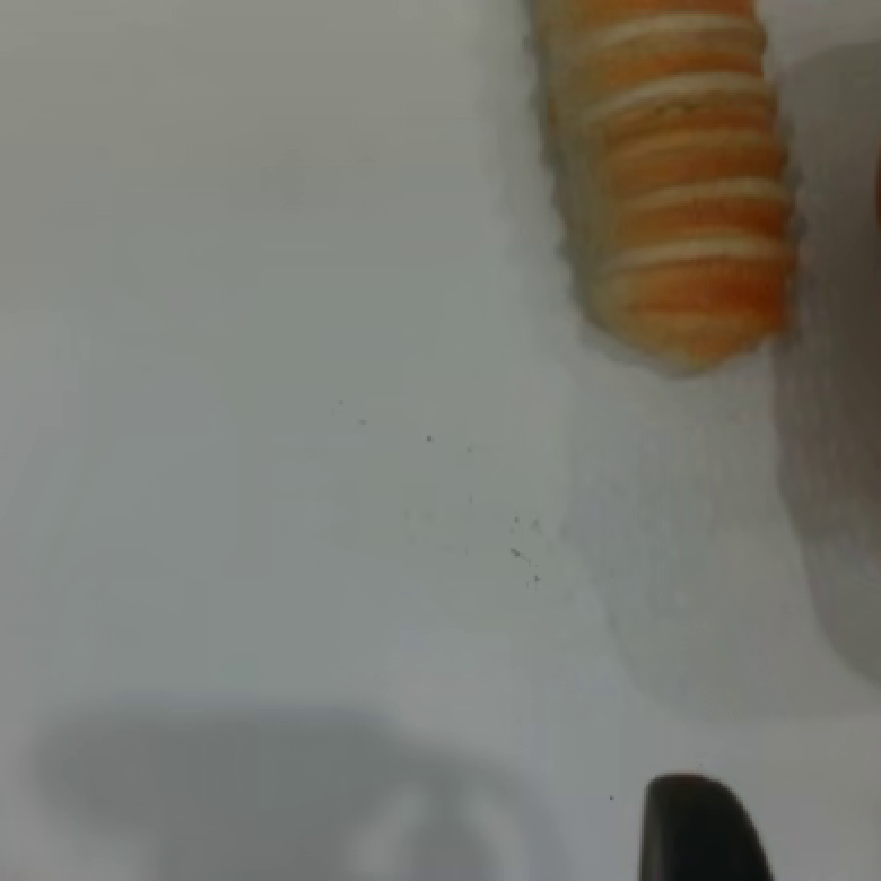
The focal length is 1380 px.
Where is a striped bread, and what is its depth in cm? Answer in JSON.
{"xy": [660, 96], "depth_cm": 38.9}
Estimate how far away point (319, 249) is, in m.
0.414
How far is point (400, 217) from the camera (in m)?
0.418
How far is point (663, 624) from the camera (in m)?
0.409
